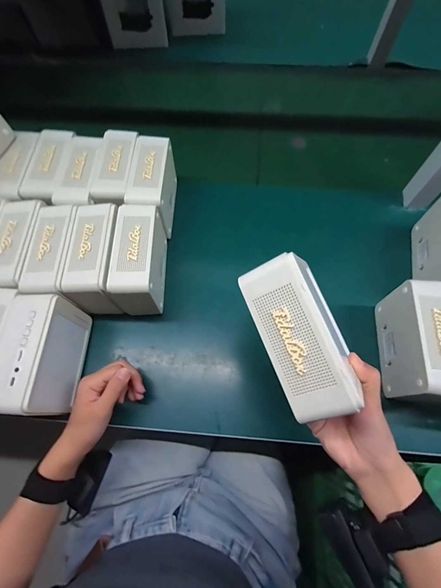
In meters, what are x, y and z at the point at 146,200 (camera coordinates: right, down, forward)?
(-0.109, -0.137, 0.410)

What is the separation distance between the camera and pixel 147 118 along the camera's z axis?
2.362 ft

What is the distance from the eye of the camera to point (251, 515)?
418mm

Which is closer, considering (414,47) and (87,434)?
(87,434)

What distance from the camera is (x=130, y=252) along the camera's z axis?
36.9 cm

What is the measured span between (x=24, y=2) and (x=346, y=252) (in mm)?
883

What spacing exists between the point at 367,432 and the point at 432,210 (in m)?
0.371

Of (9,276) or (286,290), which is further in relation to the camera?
(9,276)

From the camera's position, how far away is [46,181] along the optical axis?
0.420 meters

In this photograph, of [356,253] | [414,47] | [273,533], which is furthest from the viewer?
[414,47]

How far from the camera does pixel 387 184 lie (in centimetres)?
53.6

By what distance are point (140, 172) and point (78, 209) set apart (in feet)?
0.350

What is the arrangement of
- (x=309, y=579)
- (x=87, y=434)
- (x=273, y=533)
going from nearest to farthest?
(x=87, y=434) < (x=273, y=533) < (x=309, y=579)

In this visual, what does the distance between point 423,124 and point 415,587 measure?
84.8 cm

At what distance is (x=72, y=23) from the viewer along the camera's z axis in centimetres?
66.7

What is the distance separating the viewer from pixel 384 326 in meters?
0.405

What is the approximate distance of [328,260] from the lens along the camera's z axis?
538 mm

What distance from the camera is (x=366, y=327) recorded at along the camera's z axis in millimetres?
439

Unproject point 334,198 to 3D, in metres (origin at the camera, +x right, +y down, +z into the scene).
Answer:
(0.210, -0.177, 0.517)

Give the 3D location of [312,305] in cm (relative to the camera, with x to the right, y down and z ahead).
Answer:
(7.5, 1.0, 22.6)

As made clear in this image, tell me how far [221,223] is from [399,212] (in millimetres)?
323

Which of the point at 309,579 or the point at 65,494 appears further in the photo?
the point at 309,579

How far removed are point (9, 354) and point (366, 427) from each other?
38.6cm
